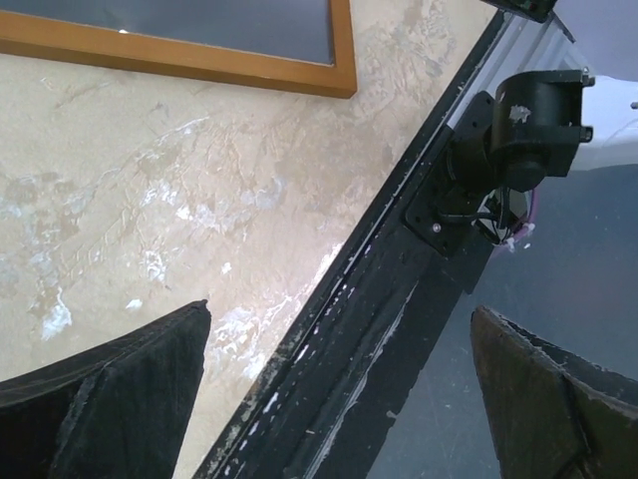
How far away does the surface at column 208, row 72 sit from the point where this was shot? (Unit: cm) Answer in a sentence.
The picture puts the surface at column 208, row 72 at a depth of 35.8 cm.
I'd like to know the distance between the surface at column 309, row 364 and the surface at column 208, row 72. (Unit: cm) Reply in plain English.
Straight-line distance, the surface at column 309, row 364 to the surface at column 208, row 72: 25.5 cm.
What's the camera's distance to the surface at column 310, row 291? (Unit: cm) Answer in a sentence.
The range from the camera to the surface at column 310, row 291 is 37.3 cm.
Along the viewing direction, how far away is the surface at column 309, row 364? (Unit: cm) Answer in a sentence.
Measured from the camera, the surface at column 309, row 364 is 36.5 cm away.
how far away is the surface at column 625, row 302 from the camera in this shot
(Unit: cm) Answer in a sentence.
Measured from the camera, the surface at column 625, row 302 is 52.3 cm away.
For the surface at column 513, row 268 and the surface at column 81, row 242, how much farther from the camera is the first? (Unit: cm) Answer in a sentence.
Behind the surface at column 81, row 242, at a greater camera distance, sits the surface at column 513, row 268, by 14.2 cm.
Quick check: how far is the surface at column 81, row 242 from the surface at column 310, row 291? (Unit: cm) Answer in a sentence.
The distance of the surface at column 81, row 242 from the surface at column 310, row 291 is about 17.4 cm.
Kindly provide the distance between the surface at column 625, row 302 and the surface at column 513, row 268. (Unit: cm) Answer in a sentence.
Going straight from the surface at column 625, row 302 to the surface at column 513, row 268 covers 20.3 cm.
